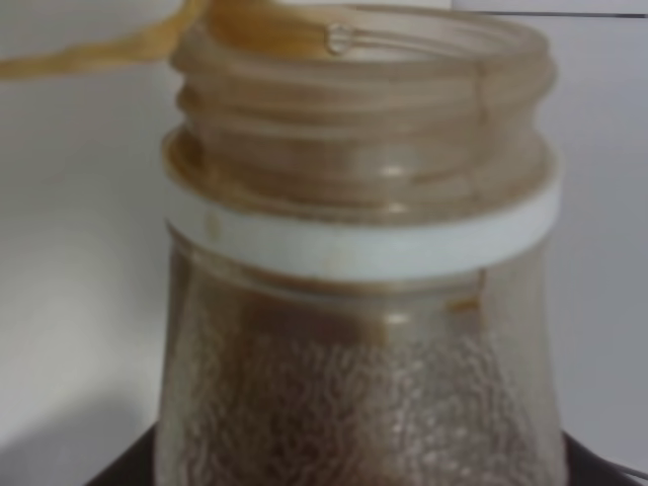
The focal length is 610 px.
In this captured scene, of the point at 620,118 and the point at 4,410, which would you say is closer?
the point at 4,410

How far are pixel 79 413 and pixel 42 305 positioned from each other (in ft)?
0.16

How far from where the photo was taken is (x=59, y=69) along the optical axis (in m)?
0.19

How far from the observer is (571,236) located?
0.39 m

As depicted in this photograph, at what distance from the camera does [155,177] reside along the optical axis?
23.8cm

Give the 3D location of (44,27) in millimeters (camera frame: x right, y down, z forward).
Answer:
(-84, -64, 186)

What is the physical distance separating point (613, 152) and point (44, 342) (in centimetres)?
34.6

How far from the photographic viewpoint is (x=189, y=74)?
260 millimetres

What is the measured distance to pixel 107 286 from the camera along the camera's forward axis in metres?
0.23

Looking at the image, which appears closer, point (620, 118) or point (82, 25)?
point (82, 25)

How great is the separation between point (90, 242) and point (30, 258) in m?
0.02

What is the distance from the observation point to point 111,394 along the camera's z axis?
24.0cm

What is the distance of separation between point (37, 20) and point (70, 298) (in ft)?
0.29

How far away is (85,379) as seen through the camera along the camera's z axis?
0.23 m

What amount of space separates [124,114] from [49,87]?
31 mm

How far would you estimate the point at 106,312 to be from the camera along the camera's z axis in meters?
0.23

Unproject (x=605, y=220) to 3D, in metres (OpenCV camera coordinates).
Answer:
(0.177, -0.015, 0.394)

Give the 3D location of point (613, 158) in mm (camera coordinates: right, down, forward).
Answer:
(182, -54, 396)

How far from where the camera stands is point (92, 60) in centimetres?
20.1

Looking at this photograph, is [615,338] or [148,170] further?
[615,338]

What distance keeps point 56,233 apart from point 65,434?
7.4 centimetres
